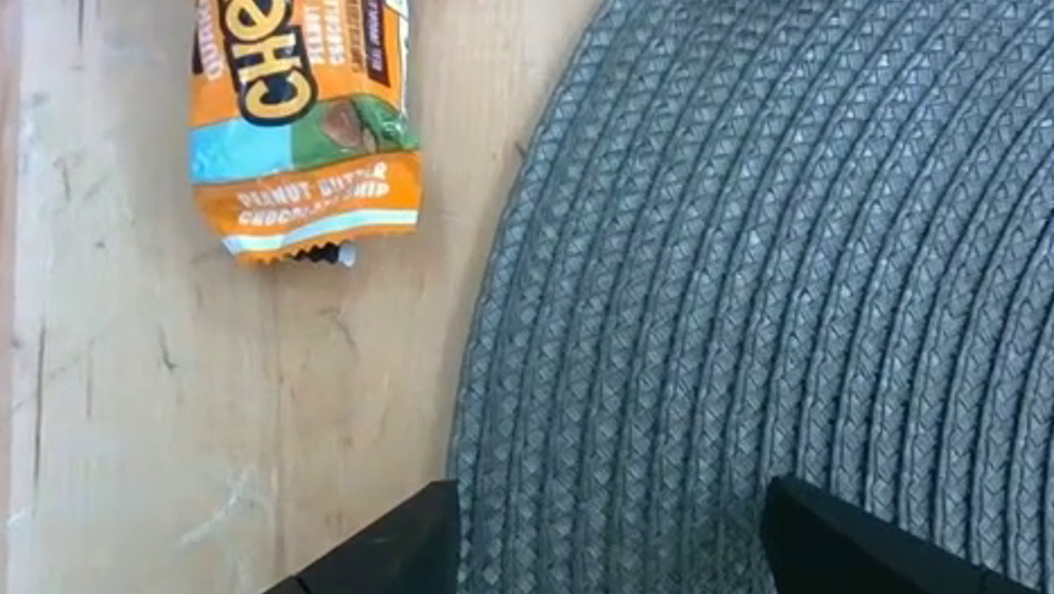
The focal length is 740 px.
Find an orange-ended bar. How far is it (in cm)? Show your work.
Pixel: (296, 127)
Opposite edges: (190, 126), (411, 126)
Span in the image = 411 - 190 = 221 px
Actual span: about 3.4 cm
Distance = focal length * actual span / span in the image = 740 * 3.4 / 221 = 11.4 cm
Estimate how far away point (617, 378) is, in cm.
11.6
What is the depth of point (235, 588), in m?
0.115
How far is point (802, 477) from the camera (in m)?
0.112
